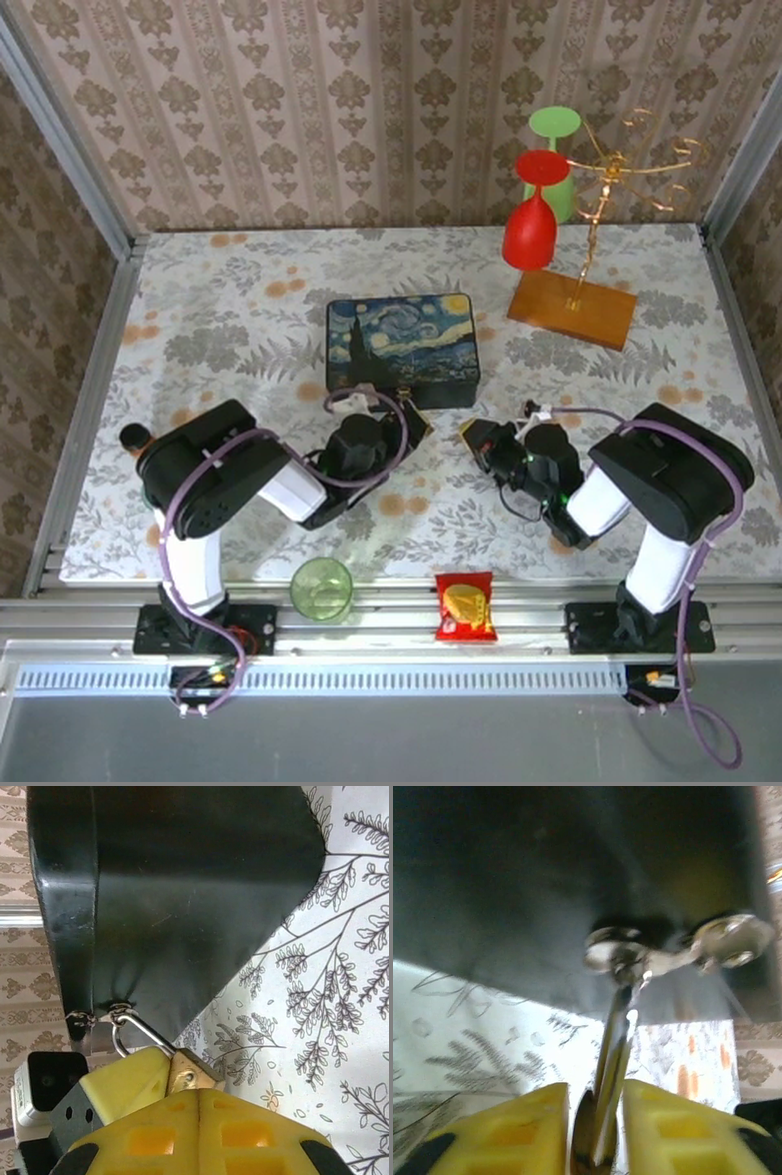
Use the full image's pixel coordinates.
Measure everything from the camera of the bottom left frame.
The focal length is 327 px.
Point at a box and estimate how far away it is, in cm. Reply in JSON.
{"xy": [175, 890], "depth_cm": 9.4}
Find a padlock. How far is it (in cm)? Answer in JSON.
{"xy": [194, 1075], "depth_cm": 14.2}
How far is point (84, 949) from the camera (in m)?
0.111
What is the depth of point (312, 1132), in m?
0.067
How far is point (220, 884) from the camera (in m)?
0.095
